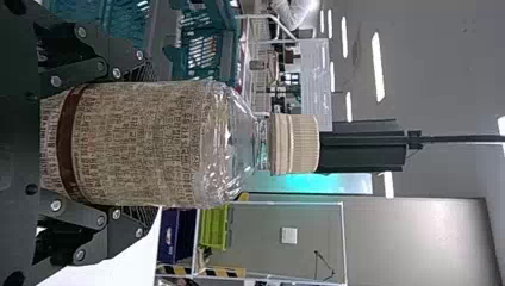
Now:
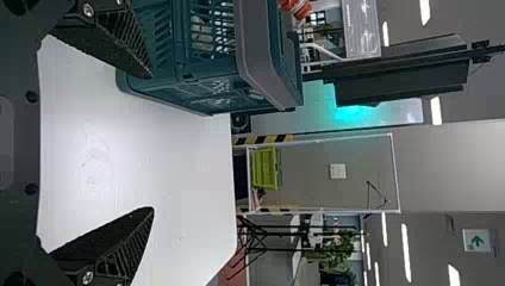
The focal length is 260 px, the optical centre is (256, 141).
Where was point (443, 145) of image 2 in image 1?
[389, 219]
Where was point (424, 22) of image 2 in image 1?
[379, 98]
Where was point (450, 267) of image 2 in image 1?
out of view
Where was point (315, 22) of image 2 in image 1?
[289, 81]
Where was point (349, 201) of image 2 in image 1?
[298, 270]
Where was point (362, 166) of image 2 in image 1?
[313, 232]
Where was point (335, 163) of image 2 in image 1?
[287, 227]
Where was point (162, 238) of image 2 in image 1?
out of view
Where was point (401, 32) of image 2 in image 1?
[361, 105]
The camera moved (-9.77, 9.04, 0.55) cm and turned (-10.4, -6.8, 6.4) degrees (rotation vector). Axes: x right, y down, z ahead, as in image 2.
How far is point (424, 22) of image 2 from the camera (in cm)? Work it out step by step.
Same point in image 1: (379, 98)
Lens distortion: small
Without the rotation = (379, 98) rotated by (10.4, 6.8, -6.4) degrees = (418, 25)
Parallax in x = 418 − 424 = -6 px, too small to triangulate
Estimated depth ≈ 391.0 cm
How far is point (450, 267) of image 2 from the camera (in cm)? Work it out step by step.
Same point in image 1: out of view, so can't triangulate
Estimated depth ≈ 335.6 cm
